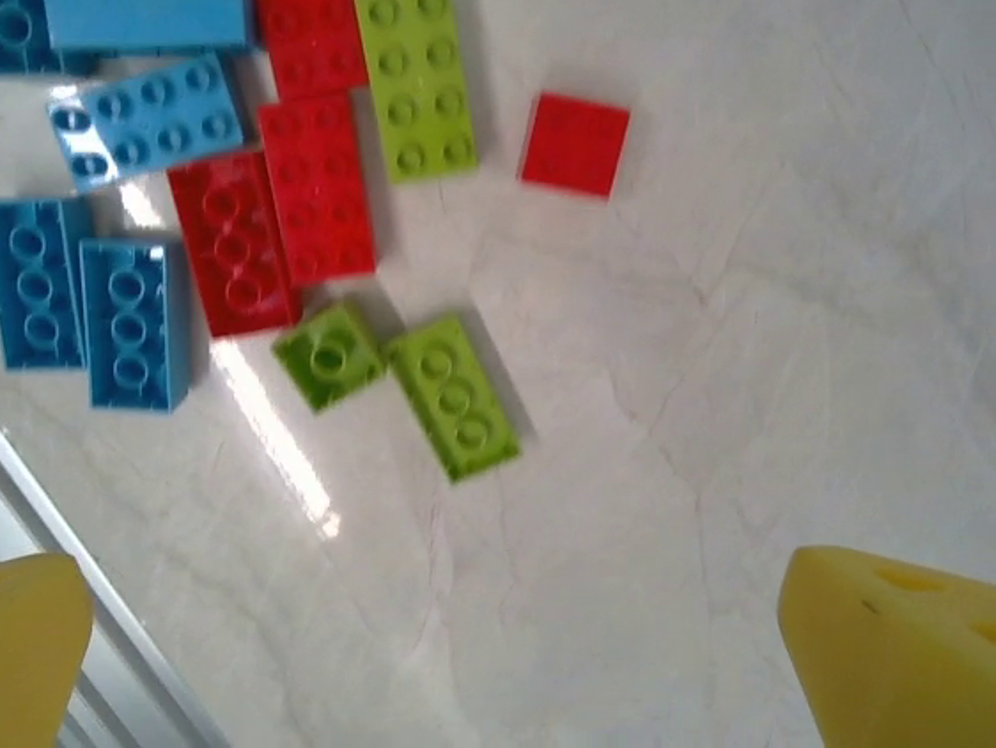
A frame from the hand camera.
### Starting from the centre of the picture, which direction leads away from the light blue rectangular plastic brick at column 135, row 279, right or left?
right

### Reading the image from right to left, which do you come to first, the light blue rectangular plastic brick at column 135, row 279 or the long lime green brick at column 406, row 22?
the long lime green brick

